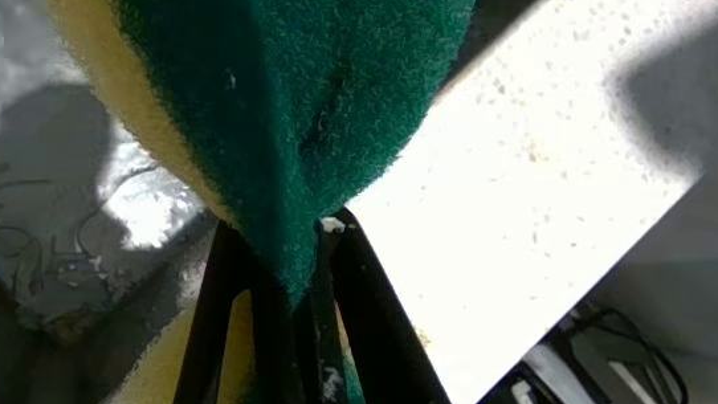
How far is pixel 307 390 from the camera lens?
0.291ft

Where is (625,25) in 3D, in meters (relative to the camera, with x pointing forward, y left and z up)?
(0.386, -0.108, 0.073)

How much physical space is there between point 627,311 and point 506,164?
832mm

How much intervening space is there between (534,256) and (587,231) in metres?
0.03

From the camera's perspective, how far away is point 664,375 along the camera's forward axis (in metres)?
1.13

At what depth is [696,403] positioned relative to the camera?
1175 millimetres

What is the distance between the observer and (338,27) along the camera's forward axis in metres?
0.09

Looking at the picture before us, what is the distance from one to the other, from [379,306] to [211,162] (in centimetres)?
2.7

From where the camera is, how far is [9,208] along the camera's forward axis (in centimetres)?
50.1

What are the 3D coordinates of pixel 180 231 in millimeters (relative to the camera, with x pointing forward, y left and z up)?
(528, 113, -18)

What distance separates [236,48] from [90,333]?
45.2 cm

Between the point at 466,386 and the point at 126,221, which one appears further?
the point at 126,221

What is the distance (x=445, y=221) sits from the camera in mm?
350

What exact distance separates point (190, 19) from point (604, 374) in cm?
106.8

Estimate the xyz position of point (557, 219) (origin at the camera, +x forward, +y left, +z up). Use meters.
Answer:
(0.363, -0.077, -0.008)

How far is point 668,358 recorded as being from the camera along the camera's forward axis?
113.3cm

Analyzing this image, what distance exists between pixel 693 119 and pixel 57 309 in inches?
13.89

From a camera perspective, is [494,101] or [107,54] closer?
[107,54]

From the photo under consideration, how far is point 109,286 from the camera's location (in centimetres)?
51.1

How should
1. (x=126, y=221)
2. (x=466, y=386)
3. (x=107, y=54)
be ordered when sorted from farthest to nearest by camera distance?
(x=126, y=221) → (x=466, y=386) → (x=107, y=54)

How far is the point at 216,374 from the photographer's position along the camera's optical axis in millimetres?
92

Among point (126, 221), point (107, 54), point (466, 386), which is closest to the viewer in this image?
point (107, 54)

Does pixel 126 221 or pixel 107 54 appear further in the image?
pixel 126 221
